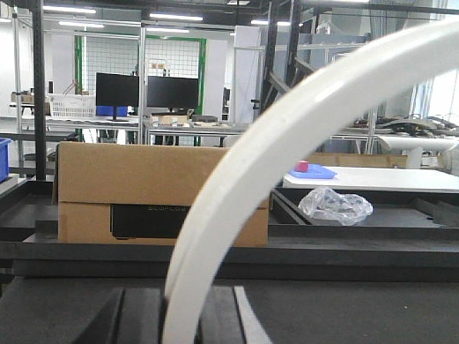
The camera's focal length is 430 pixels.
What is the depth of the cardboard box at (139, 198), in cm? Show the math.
Real size ≈ 21.0 cm
Edges: (138, 244), (142, 146)
Size in the image = √((142 − 138)² + (244 − 146)²) = 98 px
Distance from the camera = focal length × real size ÷ size in the image = 430 × 21.0 ÷ 98 = 92.1 cm
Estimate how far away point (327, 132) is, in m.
0.07
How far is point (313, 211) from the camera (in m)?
1.68
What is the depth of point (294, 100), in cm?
7.6
